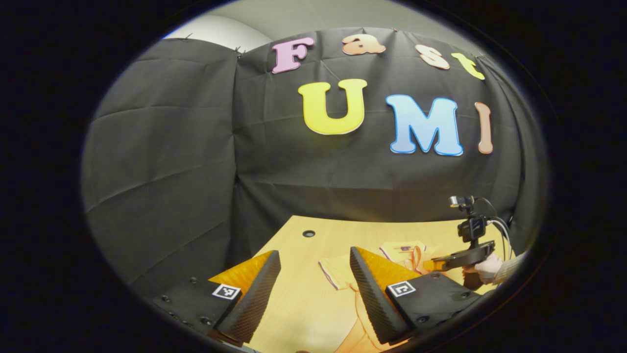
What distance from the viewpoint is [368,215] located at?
2.483 feet

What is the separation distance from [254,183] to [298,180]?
0.307 m

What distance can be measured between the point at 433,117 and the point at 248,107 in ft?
3.779

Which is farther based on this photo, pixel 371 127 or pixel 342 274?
pixel 371 127

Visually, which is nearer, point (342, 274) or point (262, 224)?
point (342, 274)

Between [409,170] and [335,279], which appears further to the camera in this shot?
[409,170]

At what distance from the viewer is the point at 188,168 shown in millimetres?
692

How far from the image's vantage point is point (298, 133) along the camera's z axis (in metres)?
0.832

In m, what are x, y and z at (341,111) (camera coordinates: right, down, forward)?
(0.155, -0.414, 0.755)

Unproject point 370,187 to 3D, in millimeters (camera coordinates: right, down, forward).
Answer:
(284, 46, 736)

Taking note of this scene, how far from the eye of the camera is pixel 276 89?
0.855 metres

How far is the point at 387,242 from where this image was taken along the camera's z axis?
0.547m

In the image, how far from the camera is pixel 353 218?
786 mm

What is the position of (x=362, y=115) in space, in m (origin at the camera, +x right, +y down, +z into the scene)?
(0.255, -0.369, 0.715)

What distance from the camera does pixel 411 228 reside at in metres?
0.615

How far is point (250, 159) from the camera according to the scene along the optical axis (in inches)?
37.40

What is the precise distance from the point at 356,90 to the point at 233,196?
110.3cm

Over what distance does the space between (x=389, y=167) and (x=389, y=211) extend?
25.0cm

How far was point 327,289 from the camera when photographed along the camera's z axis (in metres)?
0.356

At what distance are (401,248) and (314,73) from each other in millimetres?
1136

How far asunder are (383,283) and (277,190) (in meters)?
0.877

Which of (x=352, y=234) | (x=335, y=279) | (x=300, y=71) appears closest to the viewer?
(x=335, y=279)

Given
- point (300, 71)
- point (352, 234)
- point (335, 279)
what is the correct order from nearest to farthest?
point (335, 279) < point (352, 234) < point (300, 71)
